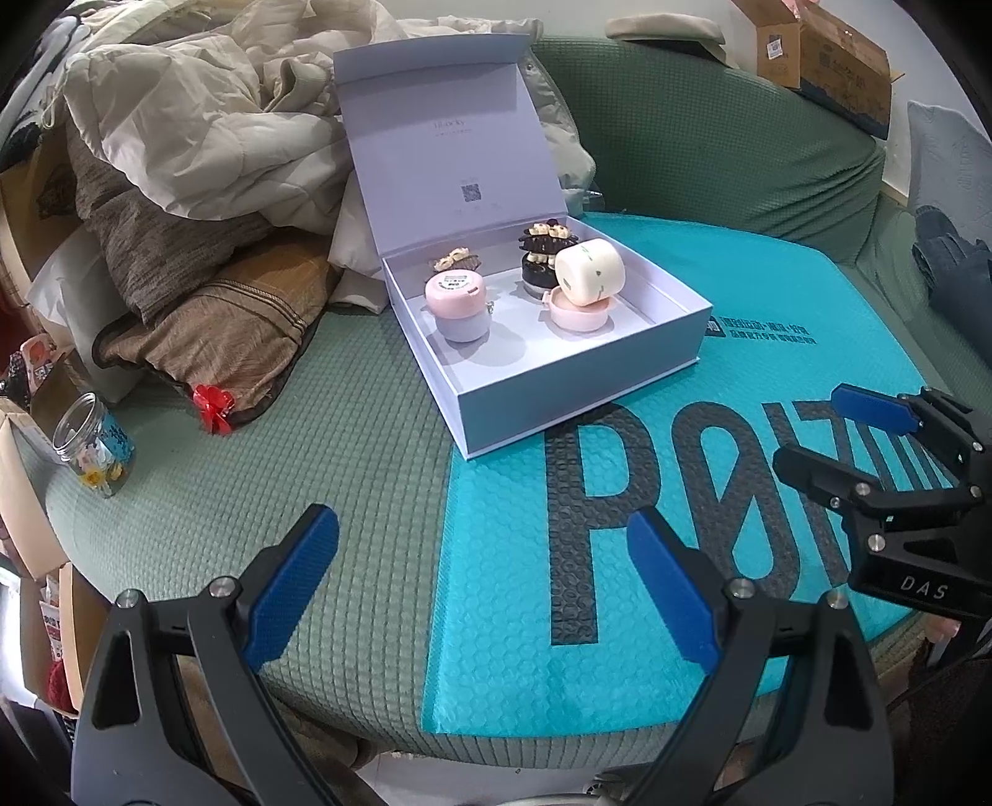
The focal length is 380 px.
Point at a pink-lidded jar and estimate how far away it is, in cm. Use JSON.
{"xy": [456, 292], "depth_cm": 28.6}
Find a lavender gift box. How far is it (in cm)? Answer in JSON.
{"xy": [449, 149], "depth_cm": 34.6}
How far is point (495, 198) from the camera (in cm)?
37.3
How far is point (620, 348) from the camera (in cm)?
24.3
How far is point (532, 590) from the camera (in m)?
0.189
